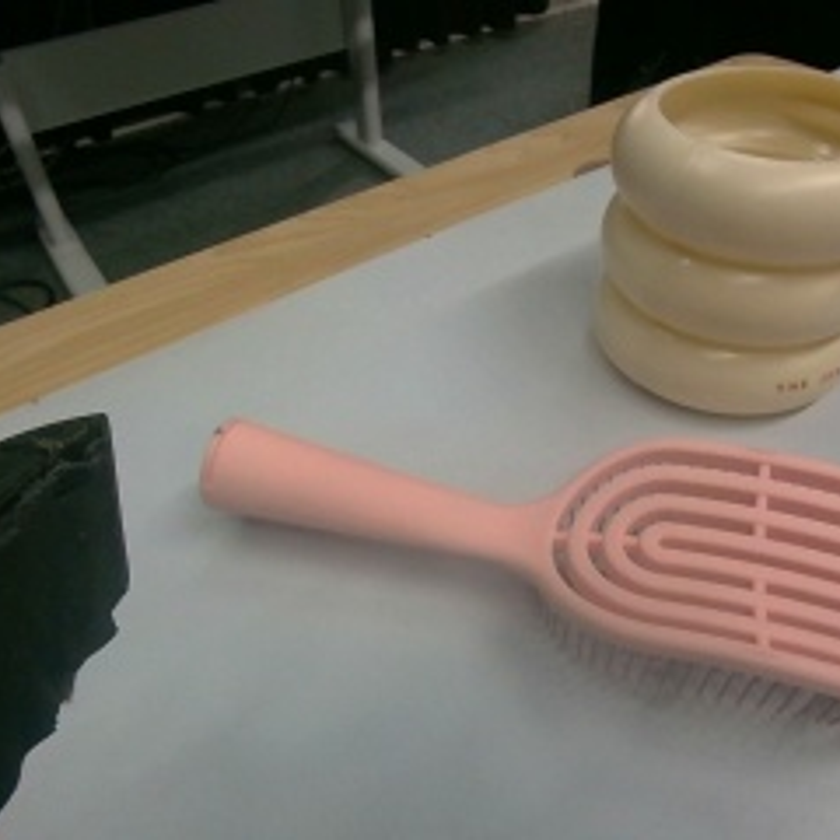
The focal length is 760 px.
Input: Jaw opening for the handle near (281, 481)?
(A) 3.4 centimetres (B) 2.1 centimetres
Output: (B)
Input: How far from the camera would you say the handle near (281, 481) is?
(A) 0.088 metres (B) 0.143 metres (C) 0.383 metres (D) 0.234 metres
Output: (D)
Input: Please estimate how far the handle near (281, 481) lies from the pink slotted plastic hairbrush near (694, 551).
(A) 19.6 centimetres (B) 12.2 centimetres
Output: (B)
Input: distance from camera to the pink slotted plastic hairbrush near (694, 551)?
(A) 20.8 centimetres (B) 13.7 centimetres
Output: (A)
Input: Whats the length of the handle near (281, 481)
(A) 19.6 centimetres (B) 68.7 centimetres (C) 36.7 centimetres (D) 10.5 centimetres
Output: (D)
